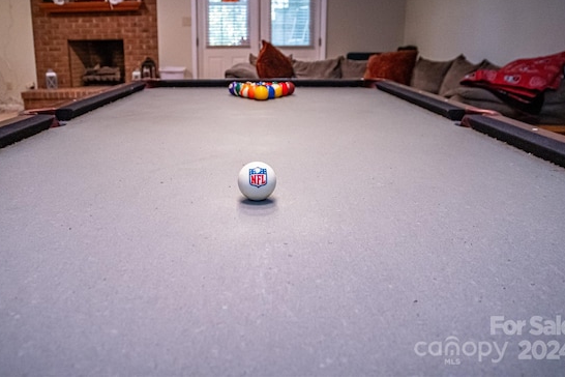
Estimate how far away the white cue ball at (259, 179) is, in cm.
98.6
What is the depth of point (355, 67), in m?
5.641
